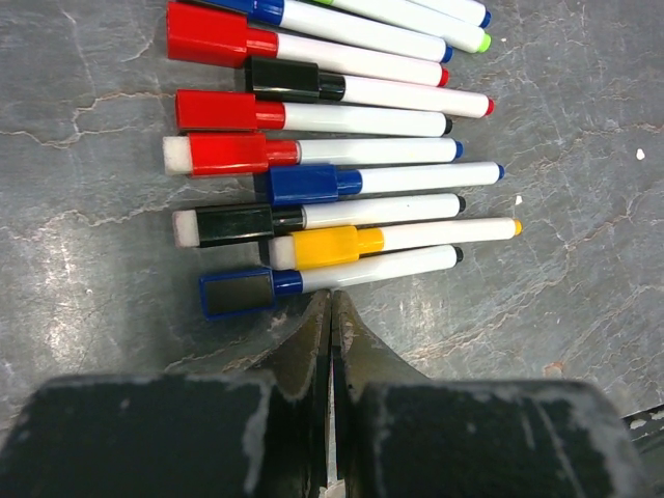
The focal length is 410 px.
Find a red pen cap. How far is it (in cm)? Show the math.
Location: (203, 35)
Endpoints: (167, 29), (277, 46)
Apparent span = √((277 - 167)² + (46 - 29)²) = 111 px
True span ≈ 3.3 cm
Distance from the camera = focal length · true span / apparent span = 410 · 3.3 / 111 = 12.2 cm
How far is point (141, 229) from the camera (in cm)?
12.7
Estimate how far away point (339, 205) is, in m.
0.144
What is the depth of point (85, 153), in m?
0.120
